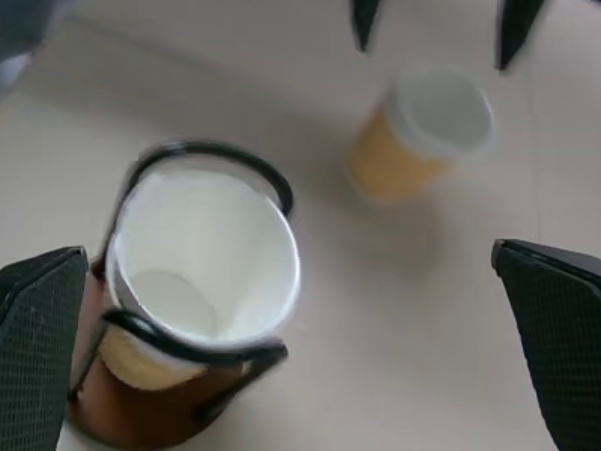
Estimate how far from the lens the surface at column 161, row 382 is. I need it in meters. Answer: I'd estimate 0.263 m.
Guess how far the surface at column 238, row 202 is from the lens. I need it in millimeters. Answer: It's roughly 239 mm from the lens.
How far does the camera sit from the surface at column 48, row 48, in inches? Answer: About 14.0 in.
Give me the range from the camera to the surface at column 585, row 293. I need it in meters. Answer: 0.084 m or so.
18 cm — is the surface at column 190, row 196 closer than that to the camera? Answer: no
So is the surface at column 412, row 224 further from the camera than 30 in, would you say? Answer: no
